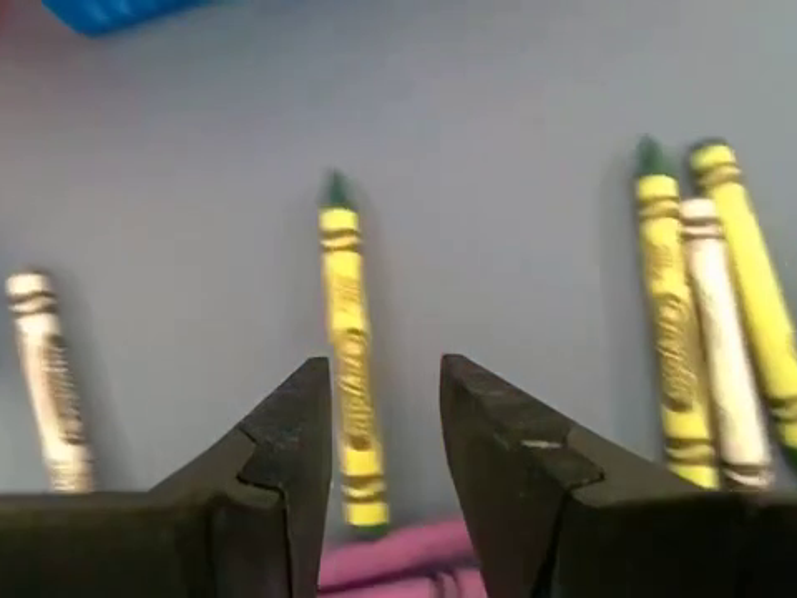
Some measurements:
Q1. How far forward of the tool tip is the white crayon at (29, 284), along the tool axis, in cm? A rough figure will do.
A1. 3 centimeters from the fingertips.

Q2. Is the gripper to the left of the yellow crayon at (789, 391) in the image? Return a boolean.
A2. true

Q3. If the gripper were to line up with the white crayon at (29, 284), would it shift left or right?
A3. Left, that's it.

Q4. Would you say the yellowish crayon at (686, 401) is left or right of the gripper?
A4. The answer is right.

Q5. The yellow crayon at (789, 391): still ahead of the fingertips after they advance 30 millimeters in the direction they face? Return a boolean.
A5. false

